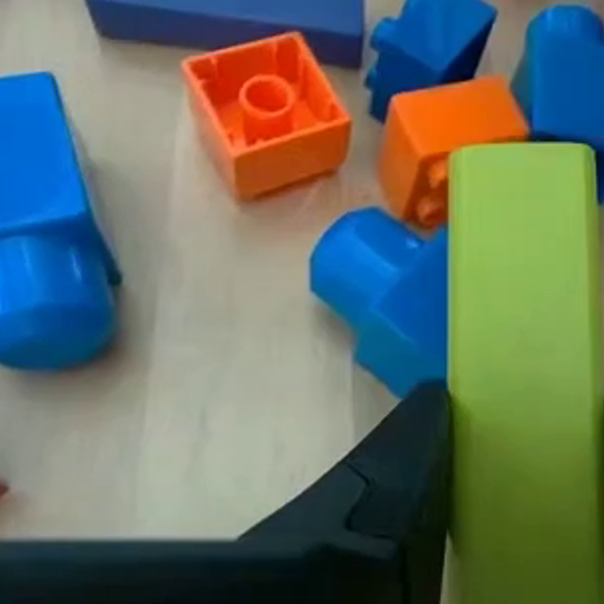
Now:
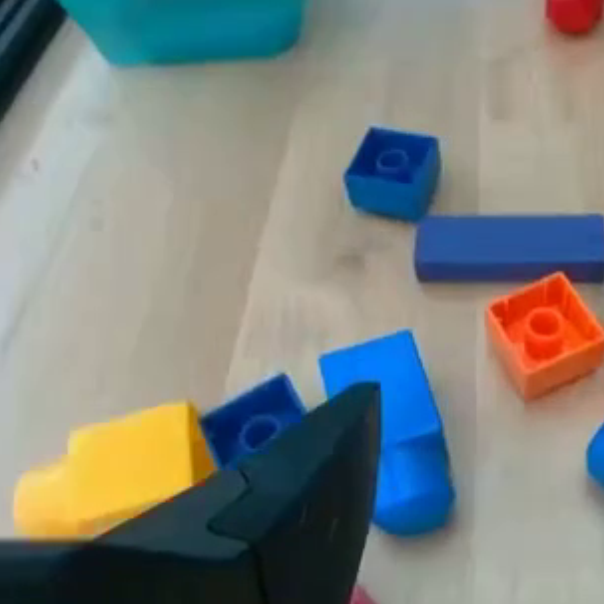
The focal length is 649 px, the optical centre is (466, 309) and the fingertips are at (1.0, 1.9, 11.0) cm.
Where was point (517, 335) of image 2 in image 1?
[226, 106]
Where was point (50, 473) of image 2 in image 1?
out of view
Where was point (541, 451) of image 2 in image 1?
[256, 267]
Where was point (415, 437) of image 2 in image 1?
[46, 222]
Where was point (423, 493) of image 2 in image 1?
[59, 308]
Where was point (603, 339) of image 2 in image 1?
[343, 123]
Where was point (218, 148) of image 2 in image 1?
out of view
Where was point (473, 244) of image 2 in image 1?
out of view
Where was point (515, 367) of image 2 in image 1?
[220, 148]
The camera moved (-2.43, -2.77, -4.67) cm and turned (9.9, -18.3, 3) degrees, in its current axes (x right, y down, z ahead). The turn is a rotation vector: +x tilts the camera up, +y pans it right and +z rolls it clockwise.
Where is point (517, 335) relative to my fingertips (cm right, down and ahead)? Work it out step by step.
Same point in image 1: (226, 106)
Lens distortion: small
Without the rotation = (226, 106) rotated by (-9.9, 18.3, -3) degrees = (442, 240)
Shift in y = 240 - 335 = -95 px
Pixels from centre = 240 - 309 = -69 px
Depth = (focal length × move down - pixels from centre × move ahead) / shift = (649 × (-2.77) - (-69) × (-4.67)) / (-95) = (-1797.73 - 322.23) / (-95) = -2119.96 / (-95) = 22.3 cm
Right of the camera = (x - centre x) × depth / focal length = (517 - 466) × 22.3 / 649 = 1.8 cm
Down from the camera = (y - centre y) × depth / focal length = (335 - 309) × 22.3 / 649 = 0.9 cm
Offset = (right, down, depth) - fingertips = (1.8, 0.9, 22.3) - (1.0, 1.9, 11.0) = (0.8, -1.0, 11.3) cm
Between the fingers? no
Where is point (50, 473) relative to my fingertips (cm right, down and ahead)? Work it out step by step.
Same point in image 1: out of view, so can't triangulate
Depth ≈ 19.5 cm
Right of the camera = (x - centre x) × depth / focal length = (50 - 466) × 19.5 / 649 = -12.5 cm
Down from the camera = (y - centre y) × depth / focal length = (473 - 309) × 19.5 / 649 = 4.9 cm
Offset = (right, down, depth) - fingertips = (-12.5, 4.9, 19.5) - (1.0, 1.9, 11.0) = (-13.5, 3.0, 8.5) cm
Between the fingers? no
